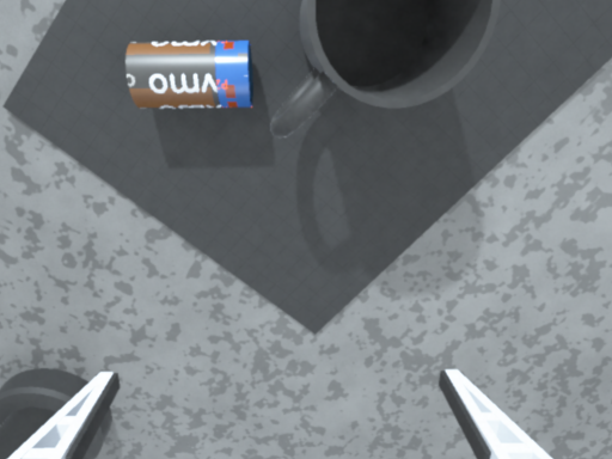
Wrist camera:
I want to know how far the battery at <190, 74> is from the camera.
A: 8 in B: 13 in C: 20 in D: 31 in
A
In this picture, how far from the camera is the spot at pixel <268, 6>?
A: 17 in B: 9 in C: 5 in
B
Give an estimate of the distance between the spot at pixel <218, 385> and the battery at <190, 74>.
A: 5 in B: 9 in
B
Next, the distance between the spot at pixel <362, 352> and the spot at pixel <268, 6>.
A: 18 in B: 33 in C: 10 in
C
Let me know whether the spot at pixel <218, 385> is farther from the camera than 20 in.
A: No B: Yes
A
